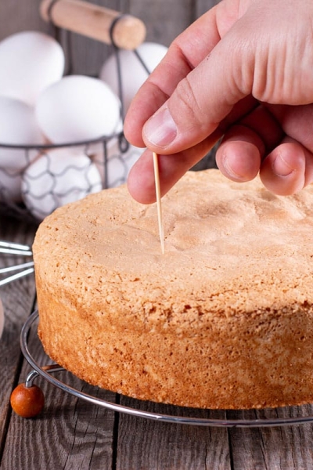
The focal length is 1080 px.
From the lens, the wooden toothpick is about 0.441 metres away.
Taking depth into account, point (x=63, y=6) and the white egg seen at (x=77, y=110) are 0.104 metres apart.
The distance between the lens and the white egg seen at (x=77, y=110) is 0.602 metres.
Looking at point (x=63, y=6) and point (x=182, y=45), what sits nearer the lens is point (x=182, y=45).
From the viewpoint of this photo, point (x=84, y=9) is 0.656 metres away.
